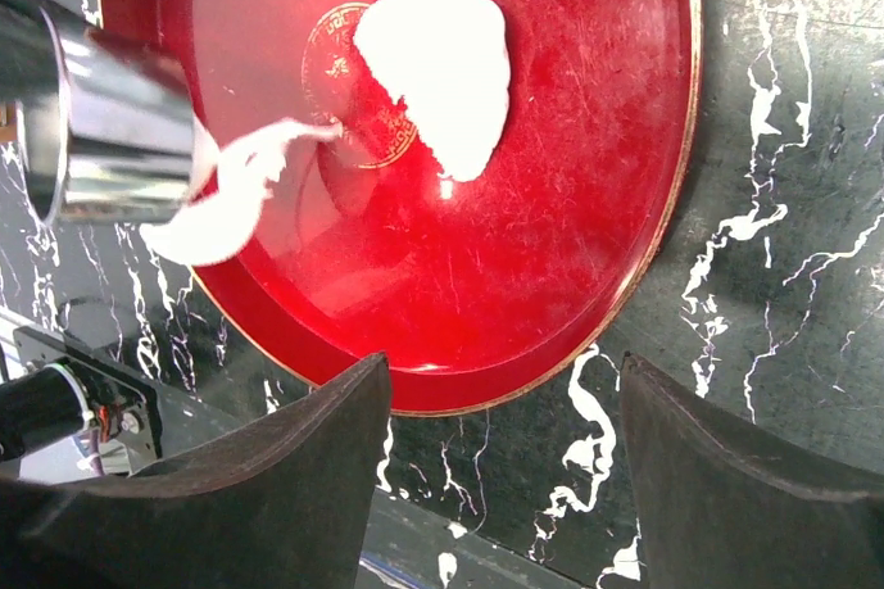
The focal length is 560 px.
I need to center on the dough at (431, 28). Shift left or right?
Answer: Pretty sure it's left.
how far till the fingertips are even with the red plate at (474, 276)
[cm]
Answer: 9 cm more.
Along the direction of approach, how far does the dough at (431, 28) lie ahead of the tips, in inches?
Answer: 5 in along the approach axis.
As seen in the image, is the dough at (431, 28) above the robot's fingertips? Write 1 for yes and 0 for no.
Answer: 1.
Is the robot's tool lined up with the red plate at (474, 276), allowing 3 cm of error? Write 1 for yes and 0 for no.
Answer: 0
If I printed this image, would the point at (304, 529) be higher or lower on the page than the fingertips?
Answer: In the image, the point at (304, 529) appears lower than the fingertips.
